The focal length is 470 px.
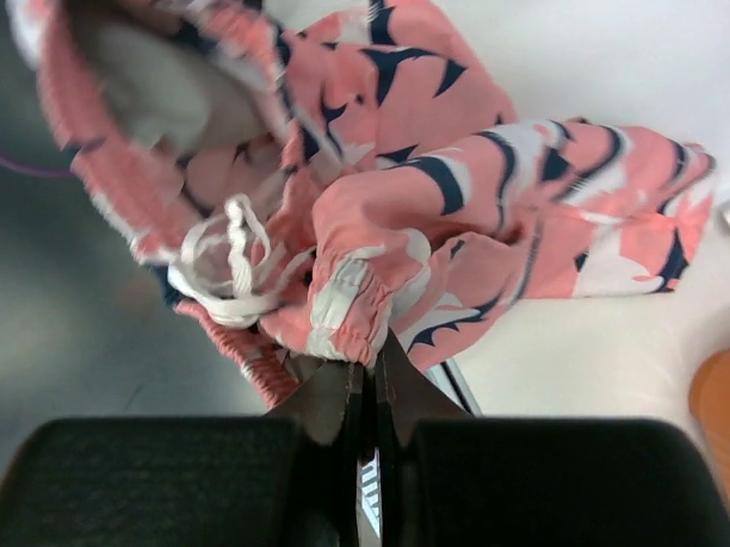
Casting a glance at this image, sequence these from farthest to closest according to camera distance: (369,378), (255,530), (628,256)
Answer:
1. (628,256)
2. (369,378)
3. (255,530)

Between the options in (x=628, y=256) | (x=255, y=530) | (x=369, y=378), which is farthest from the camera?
(x=628, y=256)

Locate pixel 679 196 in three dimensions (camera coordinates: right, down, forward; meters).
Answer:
(0.273, -0.067, 0.396)

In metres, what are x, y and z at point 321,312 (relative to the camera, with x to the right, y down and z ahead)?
(-0.011, 0.010, 0.116)

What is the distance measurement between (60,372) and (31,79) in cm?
28.0

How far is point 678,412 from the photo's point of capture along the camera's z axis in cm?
44.1

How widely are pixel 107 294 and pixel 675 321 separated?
0.543 metres

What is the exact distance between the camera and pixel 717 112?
0.441 metres

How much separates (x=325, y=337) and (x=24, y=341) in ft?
1.497

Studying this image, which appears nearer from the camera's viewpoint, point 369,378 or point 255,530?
point 255,530

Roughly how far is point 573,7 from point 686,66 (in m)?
0.124

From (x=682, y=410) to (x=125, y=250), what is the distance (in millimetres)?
555

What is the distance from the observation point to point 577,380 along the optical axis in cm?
44.2

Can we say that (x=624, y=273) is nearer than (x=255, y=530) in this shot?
No

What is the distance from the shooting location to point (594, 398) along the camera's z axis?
1.449 feet

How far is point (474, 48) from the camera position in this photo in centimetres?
44.3

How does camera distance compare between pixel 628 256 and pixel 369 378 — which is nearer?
pixel 369 378

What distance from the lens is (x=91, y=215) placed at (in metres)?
0.442

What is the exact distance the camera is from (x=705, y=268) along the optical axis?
441 mm

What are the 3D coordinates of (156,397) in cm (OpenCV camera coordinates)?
(-19.6, 11.7, 44.1)

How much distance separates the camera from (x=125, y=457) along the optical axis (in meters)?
0.033

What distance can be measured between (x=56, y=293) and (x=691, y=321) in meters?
0.607

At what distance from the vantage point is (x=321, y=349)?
0.374 feet
